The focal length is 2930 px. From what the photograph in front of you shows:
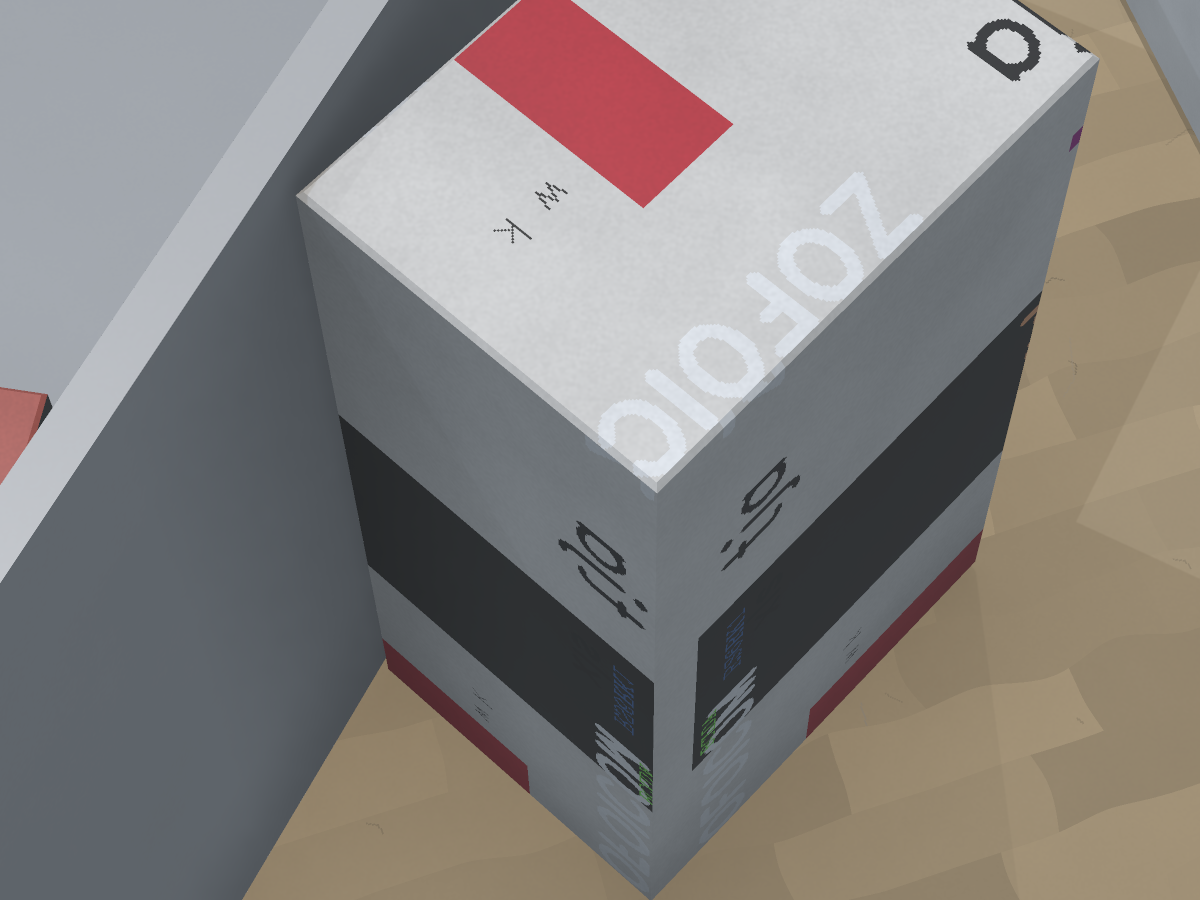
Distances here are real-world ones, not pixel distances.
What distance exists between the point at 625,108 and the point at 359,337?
0.167ft

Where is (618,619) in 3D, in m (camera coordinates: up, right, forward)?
(-0.024, 0.003, 0.414)

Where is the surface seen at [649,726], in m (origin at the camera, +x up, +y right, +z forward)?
(-0.041, 0.007, 0.439)

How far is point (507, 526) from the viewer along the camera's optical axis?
42.1 cm

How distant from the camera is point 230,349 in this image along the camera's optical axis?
0.394 meters

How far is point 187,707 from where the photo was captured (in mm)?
441

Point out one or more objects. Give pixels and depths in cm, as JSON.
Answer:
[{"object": "box", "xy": [685, 371], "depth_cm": 37.4}]

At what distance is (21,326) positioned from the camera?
1.847 feet

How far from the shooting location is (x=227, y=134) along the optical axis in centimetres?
58.2

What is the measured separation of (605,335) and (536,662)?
3.80 inches

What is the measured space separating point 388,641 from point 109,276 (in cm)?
10.2

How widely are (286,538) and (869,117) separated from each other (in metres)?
0.118

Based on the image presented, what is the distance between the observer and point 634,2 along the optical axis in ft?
1.311

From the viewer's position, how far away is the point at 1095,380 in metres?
0.558

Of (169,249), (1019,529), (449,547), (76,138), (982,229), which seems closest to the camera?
(169,249)

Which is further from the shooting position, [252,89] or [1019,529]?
[252,89]

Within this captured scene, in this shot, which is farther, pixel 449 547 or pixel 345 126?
pixel 449 547

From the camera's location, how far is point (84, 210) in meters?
0.574
